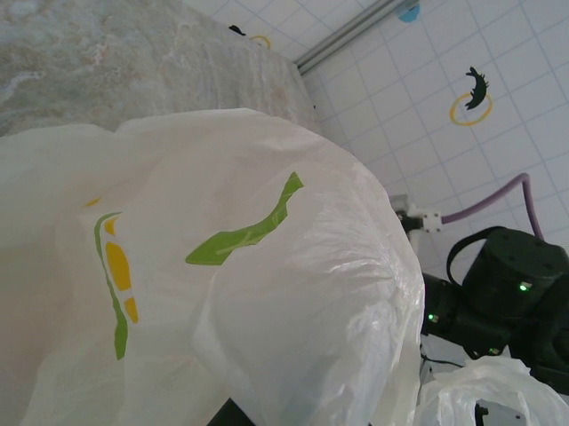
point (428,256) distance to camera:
78.3 centimetres.
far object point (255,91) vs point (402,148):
Point (402,148).
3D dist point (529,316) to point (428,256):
50.4 centimetres.
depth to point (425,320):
33.0 centimetres.
